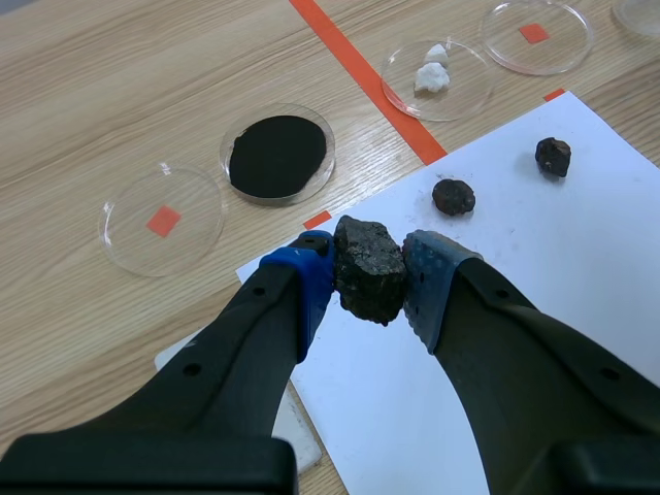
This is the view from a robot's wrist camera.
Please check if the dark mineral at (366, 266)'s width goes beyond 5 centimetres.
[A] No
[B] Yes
[A] No
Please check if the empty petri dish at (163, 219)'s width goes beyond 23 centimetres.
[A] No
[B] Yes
[A] No
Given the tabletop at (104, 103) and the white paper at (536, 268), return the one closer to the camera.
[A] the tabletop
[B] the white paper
[B] the white paper
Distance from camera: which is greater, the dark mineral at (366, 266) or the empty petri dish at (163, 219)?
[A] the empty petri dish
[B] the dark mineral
[A] the empty petri dish
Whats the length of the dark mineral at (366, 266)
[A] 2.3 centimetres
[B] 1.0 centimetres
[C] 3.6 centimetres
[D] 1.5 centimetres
[C] 3.6 centimetres
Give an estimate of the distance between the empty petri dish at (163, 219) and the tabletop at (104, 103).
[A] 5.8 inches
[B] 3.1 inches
[A] 5.8 inches
